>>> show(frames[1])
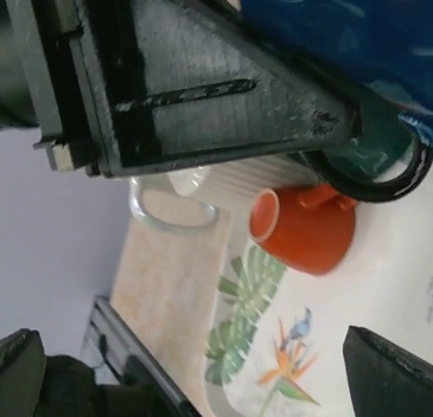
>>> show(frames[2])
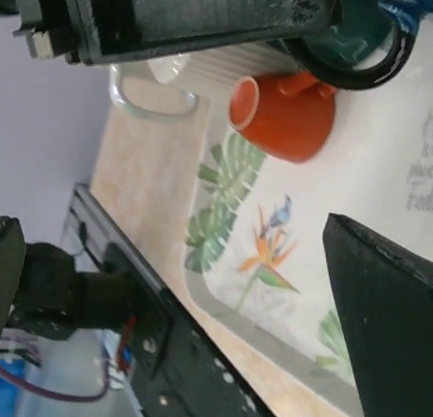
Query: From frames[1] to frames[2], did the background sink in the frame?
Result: No
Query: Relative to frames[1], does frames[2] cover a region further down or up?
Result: Down
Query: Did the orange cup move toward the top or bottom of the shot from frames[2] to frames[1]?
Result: Bottom
